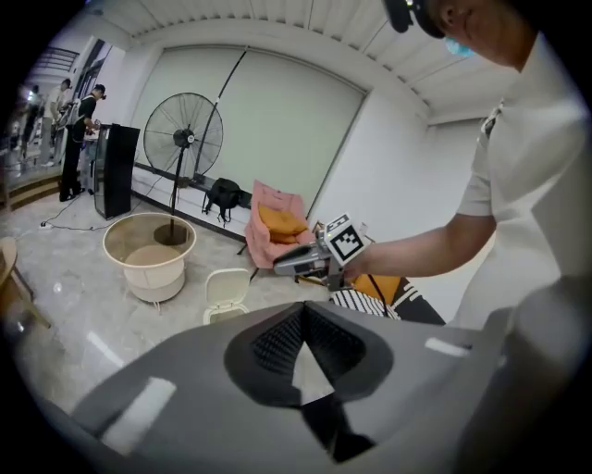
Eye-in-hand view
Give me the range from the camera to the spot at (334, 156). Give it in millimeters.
Around 1721 mm.
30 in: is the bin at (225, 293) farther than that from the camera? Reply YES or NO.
NO.
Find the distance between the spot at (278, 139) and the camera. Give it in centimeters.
Its depth is about 158.4 cm.
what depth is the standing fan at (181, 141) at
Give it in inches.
34.7 in, roughly.
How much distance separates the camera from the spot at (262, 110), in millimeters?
1416 mm or so.
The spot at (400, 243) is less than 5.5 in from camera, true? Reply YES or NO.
NO.
